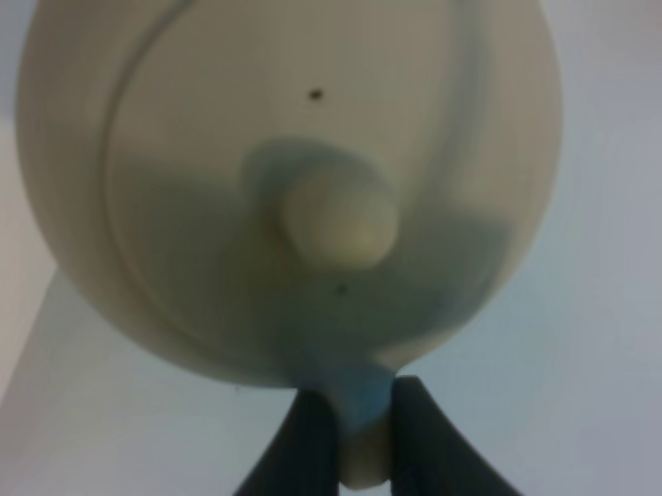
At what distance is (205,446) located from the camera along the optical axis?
338 millimetres

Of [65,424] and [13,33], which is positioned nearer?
[13,33]

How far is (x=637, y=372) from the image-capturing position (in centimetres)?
32.1

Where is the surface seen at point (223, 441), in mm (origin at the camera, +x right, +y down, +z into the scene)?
(-58, 102, 335)

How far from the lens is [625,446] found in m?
0.335

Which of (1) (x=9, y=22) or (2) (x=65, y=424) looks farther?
(2) (x=65, y=424)

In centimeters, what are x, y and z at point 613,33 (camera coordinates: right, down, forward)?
(11.6, -8.9, 26.3)

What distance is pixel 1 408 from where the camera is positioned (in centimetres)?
34.2

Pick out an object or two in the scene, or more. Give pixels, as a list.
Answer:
- teapot (208, 155)

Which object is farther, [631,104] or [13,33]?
[631,104]

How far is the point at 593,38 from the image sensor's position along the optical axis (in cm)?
26.4

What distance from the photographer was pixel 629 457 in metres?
0.336

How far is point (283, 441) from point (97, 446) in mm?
289

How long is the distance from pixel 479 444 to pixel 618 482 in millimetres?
75

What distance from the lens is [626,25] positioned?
261 mm

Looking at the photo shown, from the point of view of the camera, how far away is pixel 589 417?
0.336 m

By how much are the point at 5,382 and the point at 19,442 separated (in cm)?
4.0

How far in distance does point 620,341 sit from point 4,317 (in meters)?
0.302
